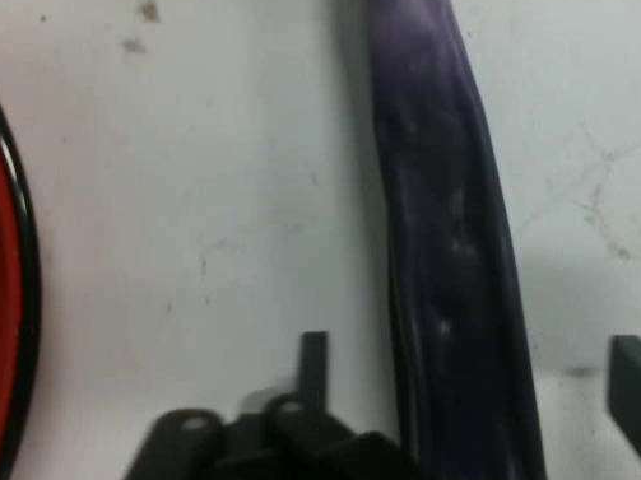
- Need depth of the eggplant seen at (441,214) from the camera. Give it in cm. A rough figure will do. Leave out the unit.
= 21
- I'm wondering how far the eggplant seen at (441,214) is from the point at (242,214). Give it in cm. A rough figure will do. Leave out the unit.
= 6
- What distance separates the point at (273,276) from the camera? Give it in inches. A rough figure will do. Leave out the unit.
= 9
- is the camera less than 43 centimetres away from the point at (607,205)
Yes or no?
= yes
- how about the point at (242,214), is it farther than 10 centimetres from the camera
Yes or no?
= yes
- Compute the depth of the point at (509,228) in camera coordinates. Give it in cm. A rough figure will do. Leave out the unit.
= 21
